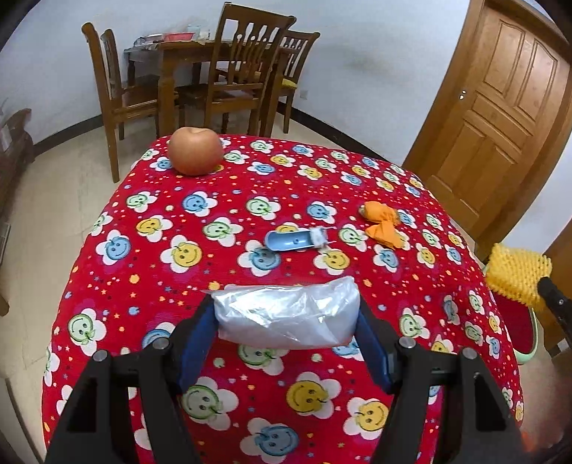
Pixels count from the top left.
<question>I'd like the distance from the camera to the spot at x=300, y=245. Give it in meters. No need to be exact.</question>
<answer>0.23 m</answer>
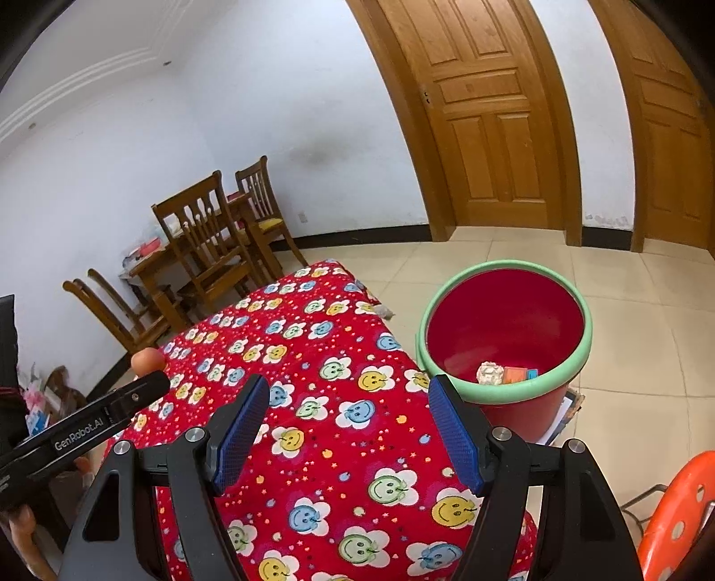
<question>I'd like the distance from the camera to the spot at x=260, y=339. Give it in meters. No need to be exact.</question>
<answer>0.43 m</answer>
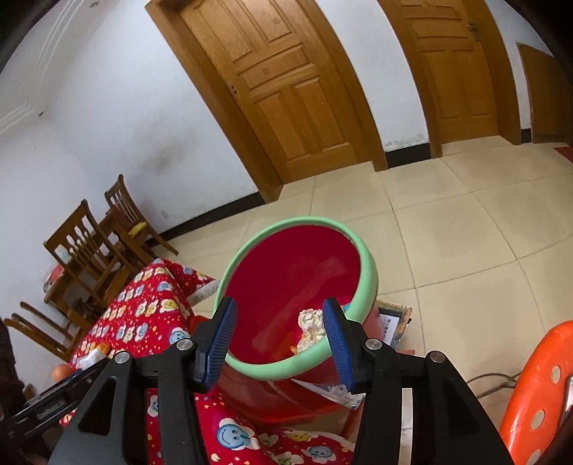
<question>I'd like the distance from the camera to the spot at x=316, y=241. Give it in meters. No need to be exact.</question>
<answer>0.36 m</answer>
